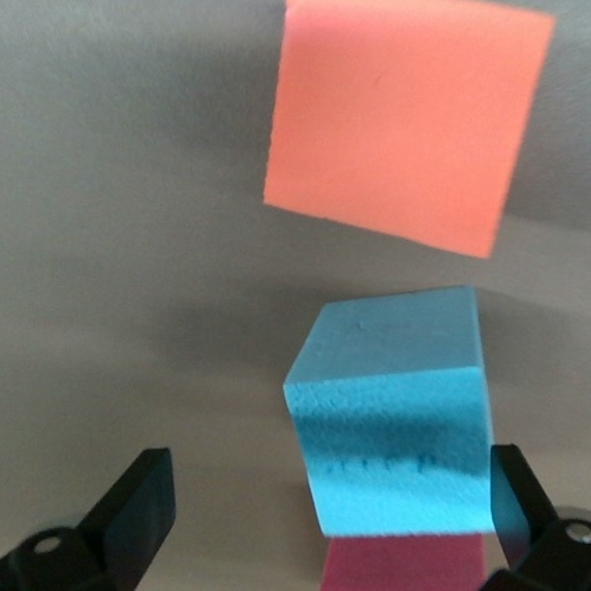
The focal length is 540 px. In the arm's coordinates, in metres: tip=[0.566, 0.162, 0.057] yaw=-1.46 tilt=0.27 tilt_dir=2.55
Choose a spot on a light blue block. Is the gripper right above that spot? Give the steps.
Light blue block: at (395, 411)
Where the gripper would land: (333, 454)
Offset right in the image ≈ 0.019 m
Offset up in the image ≈ 0.021 m
Image right, in the arm's axes = (cos(yaw), sin(yaw)) = (cos(-1.46), sin(-1.46)) = (0.111, -0.994)
Image up, in the arm's axes = (-sin(yaw), cos(yaw)) = (0.994, 0.111)
Move = offset right · image right + offset up · image up = 0.019 · (0.111, -0.994) + 0.021 · (0.994, 0.111) = (0.023, -0.017) m
New position = tip + move = (0.566, 0.162) + (0.023, -0.017) = (0.589, 0.145) m
Length of the move = √(0.023² + (-0.017)²) = 0.029 m
Lined up (within 0.02 m)? 0.029 ≥ 0.02, so no
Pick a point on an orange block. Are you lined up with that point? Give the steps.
Orange block: at (400, 124)
Where the gripper would land: (333, 454)
Offset right in the image ≈ 0.019 m
Offset up in the image ≈ 0.099 m
Image right, in the arm's axes = (cos(yaw), sin(yaw)) = (cos(-1.46), sin(-1.46)) = (0.111, -0.994)
Image up, in the arm's axes = (-sin(yaw), cos(yaw)) = (0.994, 0.111)
Move = offset right · image right + offset up · image up = 0.019 · (0.111, -0.994) + 0.099 · (0.994, 0.111) = (0.101, -0.008) m
New position = tip + move = (0.566, 0.162) + (0.101, -0.008) = (0.667, 0.154) m
Length of the move = √(0.101² + (-0.008)²) = 0.101 m
Lined up (within 0.02 m)? 0.101 ≥ 0.02, so no
